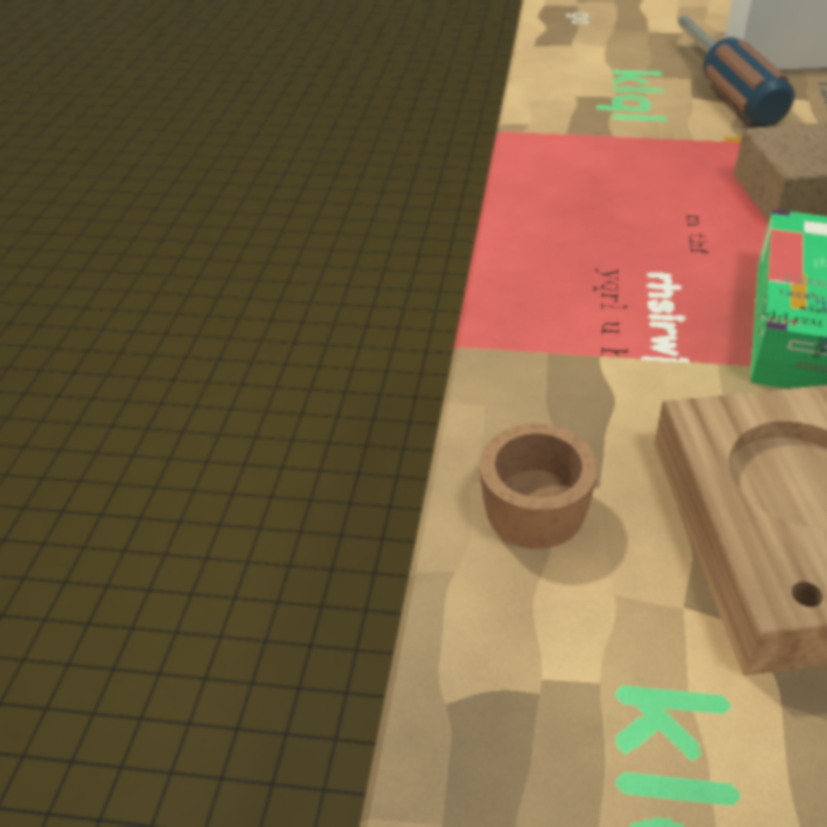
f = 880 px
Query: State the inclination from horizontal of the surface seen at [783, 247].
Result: ~0 deg
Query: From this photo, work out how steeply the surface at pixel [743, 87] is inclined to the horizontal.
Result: ~67 deg
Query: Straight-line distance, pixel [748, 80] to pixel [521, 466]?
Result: ~27 cm
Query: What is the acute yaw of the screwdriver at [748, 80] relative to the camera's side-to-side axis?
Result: ~81 deg
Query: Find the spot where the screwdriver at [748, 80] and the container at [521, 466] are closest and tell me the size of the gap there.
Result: ~25 cm
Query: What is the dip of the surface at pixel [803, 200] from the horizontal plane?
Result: ~90 deg
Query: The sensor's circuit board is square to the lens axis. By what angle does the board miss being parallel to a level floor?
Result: ~46 deg
